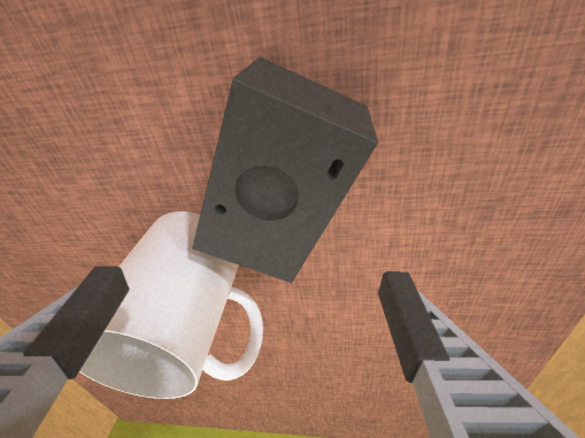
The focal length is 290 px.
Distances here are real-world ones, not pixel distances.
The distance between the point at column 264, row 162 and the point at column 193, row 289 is 0.097 meters.
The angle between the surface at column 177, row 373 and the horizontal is 90°.
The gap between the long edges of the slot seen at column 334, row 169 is 0.005 meters.
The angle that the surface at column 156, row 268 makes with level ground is 90°.
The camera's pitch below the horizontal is 52°.
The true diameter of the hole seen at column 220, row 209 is 0.006 meters.
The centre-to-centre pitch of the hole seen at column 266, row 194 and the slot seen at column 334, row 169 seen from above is 0.036 meters.
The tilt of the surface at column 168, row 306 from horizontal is 90°.
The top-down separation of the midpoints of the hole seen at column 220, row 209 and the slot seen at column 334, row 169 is 0.063 meters.
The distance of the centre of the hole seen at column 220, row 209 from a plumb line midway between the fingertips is 0.037 meters.
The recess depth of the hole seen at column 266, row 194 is 0.006 meters.
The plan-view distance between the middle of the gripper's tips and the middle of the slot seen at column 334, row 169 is 0.027 meters.
